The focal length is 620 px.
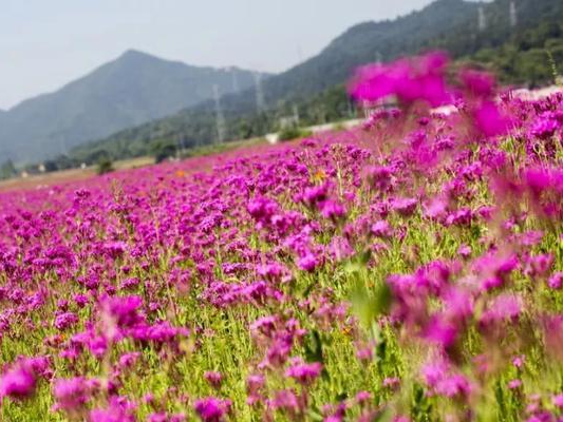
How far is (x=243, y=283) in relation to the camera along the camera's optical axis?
4.81m

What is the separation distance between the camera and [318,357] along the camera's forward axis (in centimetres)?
306

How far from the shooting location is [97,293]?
20.9 ft

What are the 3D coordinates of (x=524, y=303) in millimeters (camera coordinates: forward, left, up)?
(3288, -1247, -476)

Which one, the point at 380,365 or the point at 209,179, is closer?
the point at 380,365

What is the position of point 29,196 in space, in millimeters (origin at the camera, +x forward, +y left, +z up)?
(23951, 9948, 562)

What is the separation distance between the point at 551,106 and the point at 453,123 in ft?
7.31

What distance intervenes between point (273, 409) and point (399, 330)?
31.6 inches

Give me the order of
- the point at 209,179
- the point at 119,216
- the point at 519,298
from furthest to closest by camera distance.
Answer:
1. the point at 209,179
2. the point at 119,216
3. the point at 519,298

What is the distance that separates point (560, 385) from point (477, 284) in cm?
64

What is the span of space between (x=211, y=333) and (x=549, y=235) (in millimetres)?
2873

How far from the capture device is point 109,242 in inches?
292

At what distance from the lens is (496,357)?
93.8 inches

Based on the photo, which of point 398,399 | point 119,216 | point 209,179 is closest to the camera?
point 398,399

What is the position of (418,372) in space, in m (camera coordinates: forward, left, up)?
(3.07, -0.66, -0.79)

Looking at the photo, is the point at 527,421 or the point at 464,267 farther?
the point at 464,267

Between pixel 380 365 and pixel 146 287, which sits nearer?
pixel 380 365

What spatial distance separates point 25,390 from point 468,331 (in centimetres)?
247

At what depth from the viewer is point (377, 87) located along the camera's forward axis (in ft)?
8.60

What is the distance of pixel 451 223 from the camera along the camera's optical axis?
4.49 m

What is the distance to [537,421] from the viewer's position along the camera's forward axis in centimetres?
253

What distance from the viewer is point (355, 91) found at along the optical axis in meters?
2.70

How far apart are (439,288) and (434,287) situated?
3cm
